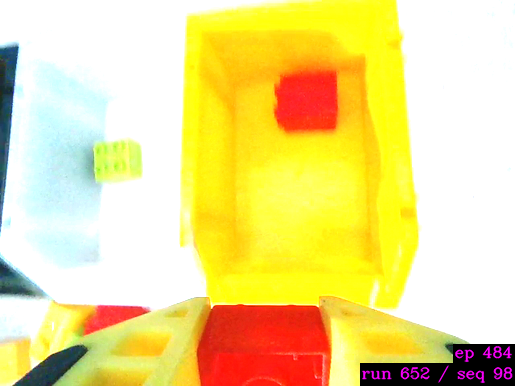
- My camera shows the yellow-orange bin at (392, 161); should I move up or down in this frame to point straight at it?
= up
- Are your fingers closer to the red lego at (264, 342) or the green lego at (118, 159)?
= red lego
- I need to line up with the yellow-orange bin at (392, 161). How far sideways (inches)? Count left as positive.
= -2.6
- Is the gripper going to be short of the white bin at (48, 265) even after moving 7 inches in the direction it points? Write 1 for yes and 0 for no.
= 0
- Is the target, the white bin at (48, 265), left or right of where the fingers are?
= left
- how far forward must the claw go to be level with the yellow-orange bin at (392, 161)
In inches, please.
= 3.2
